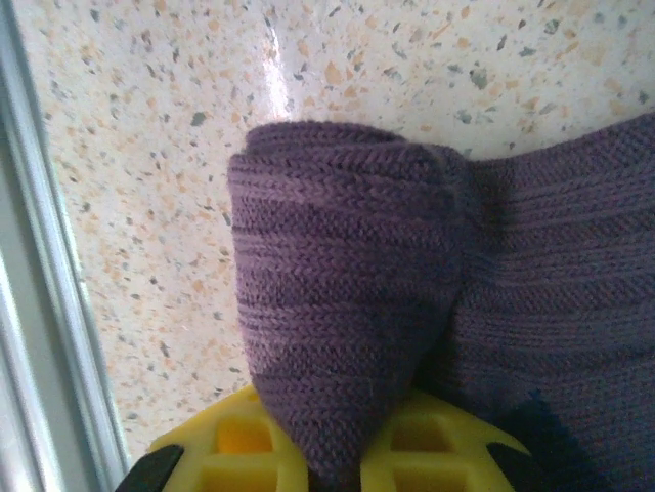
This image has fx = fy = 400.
Q: what depth is the metal rail seen at x=41, y=309 at
A: 16.6 cm
Q: what depth is the surface at x=180, y=172 at
A: 11.6 cm
Q: what depth is the surface at x=434, y=219 at
A: 6.3 cm
Q: what depth is the surface at x=28, y=114 at
A: 14.3 cm
Q: what depth is the surface at x=184, y=332 at
A: 12.6 cm
Q: what depth is the surface at x=121, y=342 at
A: 13.7 cm
Q: What distance separates the surface at x=177, y=399 from the camera?
A: 13.2 cm
